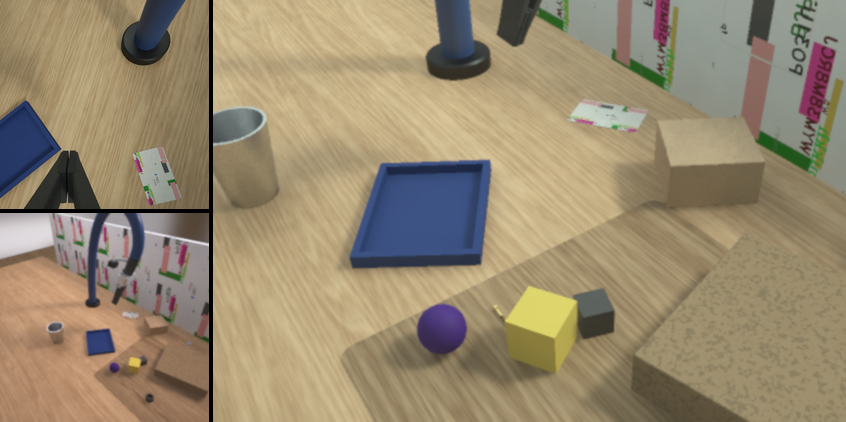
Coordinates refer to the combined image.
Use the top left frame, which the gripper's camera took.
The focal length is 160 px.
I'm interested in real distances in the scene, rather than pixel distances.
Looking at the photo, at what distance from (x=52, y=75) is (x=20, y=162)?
0.186m

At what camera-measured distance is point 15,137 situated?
0.288m

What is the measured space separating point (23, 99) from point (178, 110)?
30.6 centimetres

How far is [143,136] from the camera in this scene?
301 mm

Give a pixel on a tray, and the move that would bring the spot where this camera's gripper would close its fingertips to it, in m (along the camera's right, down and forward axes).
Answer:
(11, 150), offset (-0.147, 0.032, 0.127)

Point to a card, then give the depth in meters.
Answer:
[156, 176], 0.287 meters

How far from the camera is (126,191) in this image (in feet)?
0.920

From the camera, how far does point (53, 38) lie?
0.338 metres

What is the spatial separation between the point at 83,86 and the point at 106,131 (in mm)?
101

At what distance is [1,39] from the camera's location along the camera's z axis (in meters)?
0.335

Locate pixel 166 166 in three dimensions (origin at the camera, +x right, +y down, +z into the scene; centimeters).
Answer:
(10.3, 10.7, 29.1)

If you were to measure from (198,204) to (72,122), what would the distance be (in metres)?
0.248

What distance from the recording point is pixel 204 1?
1.188ft

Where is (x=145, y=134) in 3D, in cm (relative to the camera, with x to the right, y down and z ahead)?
(7.2, 5.5, 30.2)

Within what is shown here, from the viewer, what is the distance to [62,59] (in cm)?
32.8

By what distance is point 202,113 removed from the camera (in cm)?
31.3
